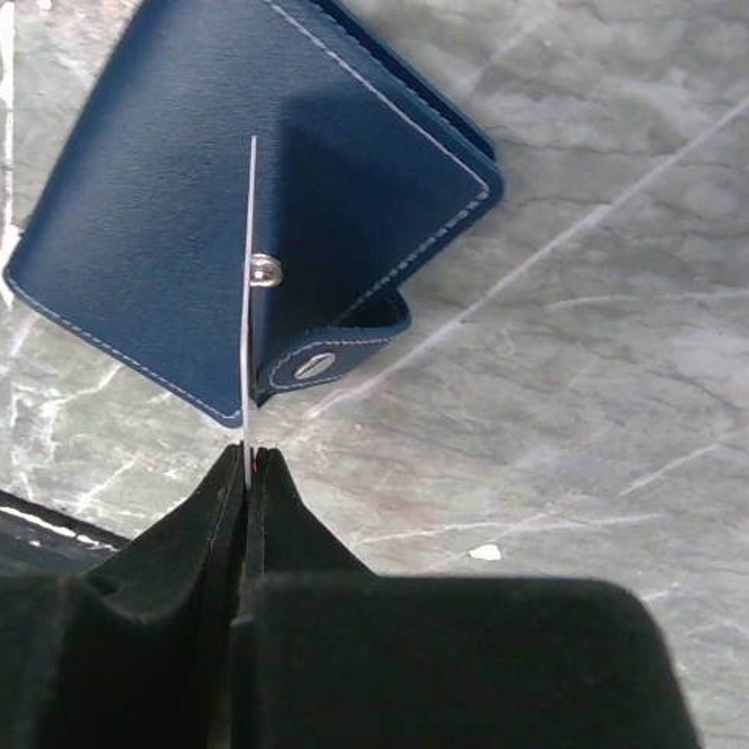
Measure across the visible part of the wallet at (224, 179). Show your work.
Actual size ~ 7.7 cm
Opposite edges: (90, 97), (399, 286)
Size in pixels = sqrt((399 - 90)**2 + (286 - 97)**2) = 362 px
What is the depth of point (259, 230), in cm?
14.7
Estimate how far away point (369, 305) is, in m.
0.155
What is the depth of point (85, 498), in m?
0.265
